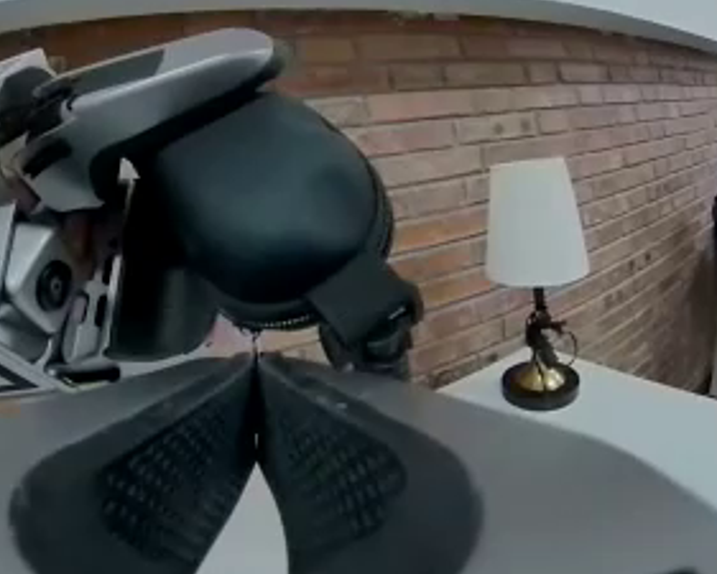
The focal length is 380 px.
Q: Quick one: the point at (31, 172) or the point at (437, 225), which is farther out from the camera?
A: The point at (437, 225), it's more distant.
Q: Is the separation between the point at (144, 167) and the camera under 6.4 cm?
A: nope
Q: How far away from the viewer does the point at (164, 317) sit (cm)?
A: The camera is 14.4 cm from the point at (164, 317).
Q: From the camera's point of view, is the point at (549, 210) or the point at (440, 118) farther away?
A: The point at (440, 118) lies farther out.
